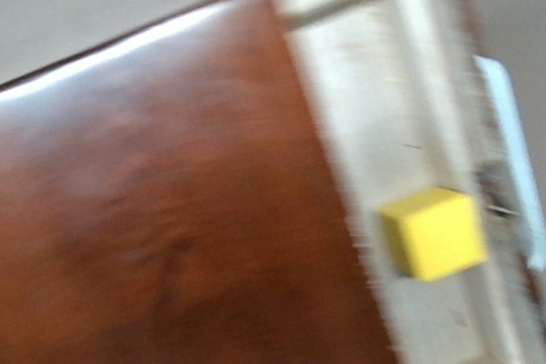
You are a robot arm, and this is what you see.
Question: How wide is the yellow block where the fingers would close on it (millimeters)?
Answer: 63

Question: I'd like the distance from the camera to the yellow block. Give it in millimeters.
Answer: 378

